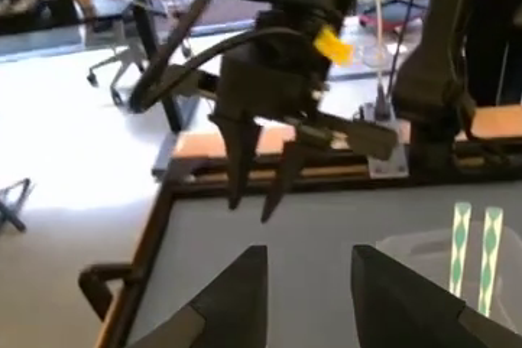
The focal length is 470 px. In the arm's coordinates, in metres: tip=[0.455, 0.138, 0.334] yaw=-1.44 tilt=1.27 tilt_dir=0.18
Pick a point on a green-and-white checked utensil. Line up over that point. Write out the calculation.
Green-and-white checked utensil: at (493, 212)
Where the gripper would land: below the image
Offset right in the image ≈ 0.169 m
Offset up in the image ≈ 0.258 m
Image right, in the arm's axes = (cos(yaw), sin(yaw)) = (cos(-1.44), sin(-1.44)) = (0.130, -0.991)
Image up, in the arm's axes = (-sin(yaw), cos(yaw)) = (0.991, 0.130)
Move = offset right * image right + offset up * image up = 0.169 * (0.130, -0.991) + 0.258 * (0.991, 0.130) = (0.278, -0.134) m
New position = tip + move = (0.455, 0.138) + (0.278, -0.134) = (0.733, 0.004) m
Distance to move = sqrt(0.278^2 + (-0.134)^2) = 0.309 m
Lined up before the move (within 0.02 m)? 0.309 >= 0.02, so no
